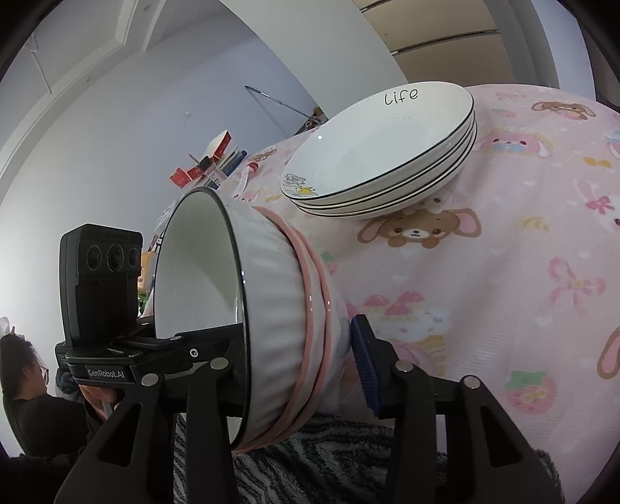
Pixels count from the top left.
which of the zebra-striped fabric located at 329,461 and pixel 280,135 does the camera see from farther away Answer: Pixel 280,135.
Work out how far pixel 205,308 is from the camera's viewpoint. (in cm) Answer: 14.6 cm.
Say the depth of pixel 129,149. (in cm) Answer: 170.4 cm.
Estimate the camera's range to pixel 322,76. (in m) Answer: 1.420 m.
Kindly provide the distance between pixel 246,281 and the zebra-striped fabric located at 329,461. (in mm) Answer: 88 mm.
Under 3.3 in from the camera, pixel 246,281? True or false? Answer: True.
